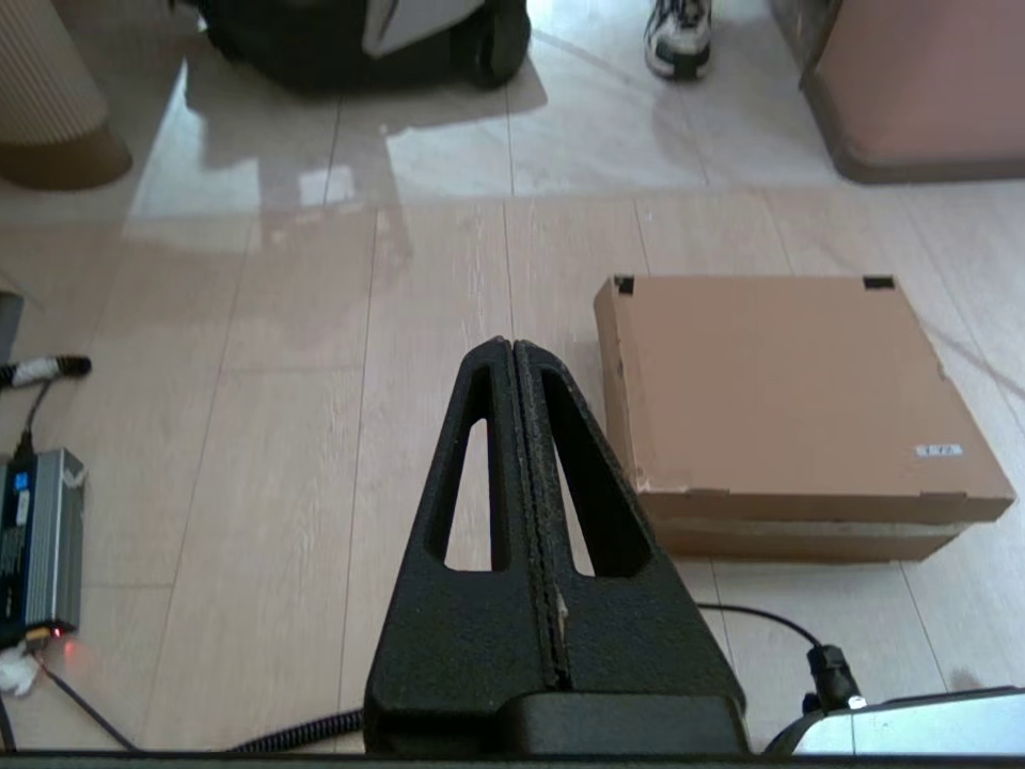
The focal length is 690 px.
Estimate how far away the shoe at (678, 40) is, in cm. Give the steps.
Physical size: about 11.5 cm
Endpoints: (645, 40), (709, 40)
Size in pixels = 709 - 645 = 64 px
Distance from the camera = focal length * physical size / size in pixels = 690 * 11.5 / 64 = 124.0 cm
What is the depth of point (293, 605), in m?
0.779
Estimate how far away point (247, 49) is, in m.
1.246
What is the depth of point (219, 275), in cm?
106.1
